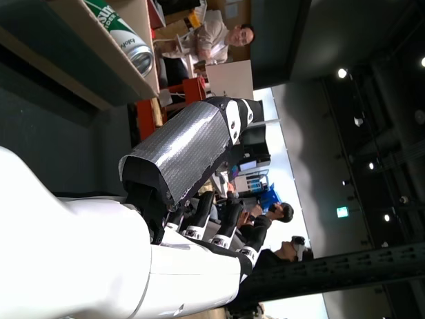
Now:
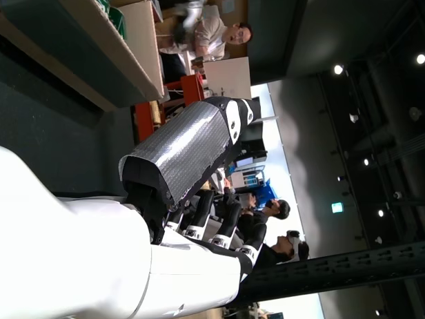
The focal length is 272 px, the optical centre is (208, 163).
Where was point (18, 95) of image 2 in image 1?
[6, 90]
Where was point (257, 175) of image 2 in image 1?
[260, 180]
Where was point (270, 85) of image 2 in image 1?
[273, 89]
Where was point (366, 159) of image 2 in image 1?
[371, 163]
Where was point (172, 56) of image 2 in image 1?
[175, 61]
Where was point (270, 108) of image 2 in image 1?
[273, 112]
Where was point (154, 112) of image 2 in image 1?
[156, 115]
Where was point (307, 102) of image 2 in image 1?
[311, 106]
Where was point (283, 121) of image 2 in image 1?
[287, 125]
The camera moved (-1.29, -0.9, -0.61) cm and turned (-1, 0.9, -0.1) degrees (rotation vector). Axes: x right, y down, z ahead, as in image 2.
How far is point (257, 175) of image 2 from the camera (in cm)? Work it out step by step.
Match in image 1: (260, 180)
Lens distortion: small
With the camera's turn undone = (260, 180) rotated by (1, -0.9, 0.1) degrees = (256, 175)
Disparity in x = 256 − 257 = -1 px, too small to triangulate
Depth ≈ 551.6 cm
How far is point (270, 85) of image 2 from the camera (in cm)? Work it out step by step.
Match in image 1: (273, 89)
Lens distortion: small
With the camera's turn undone = (273, 89) rotated by (1, -0.9, 0.1) degrees = (269, 84)
Disparity in x = 269 − 270 = -1 px, too small to triangulate
Depth ≈ 580.3 cm
